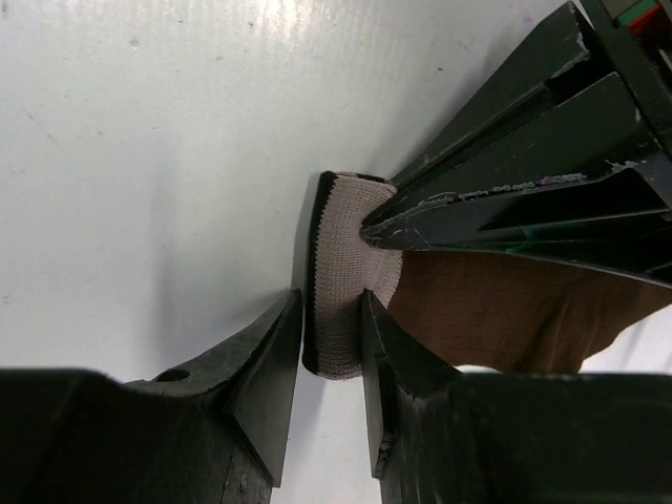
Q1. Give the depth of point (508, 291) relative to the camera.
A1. About 18.5 cm

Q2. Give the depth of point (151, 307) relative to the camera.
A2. About 13.4 cm

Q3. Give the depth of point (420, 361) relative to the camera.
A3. About 8.6 cm

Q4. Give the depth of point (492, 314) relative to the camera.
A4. About 18.7 cm

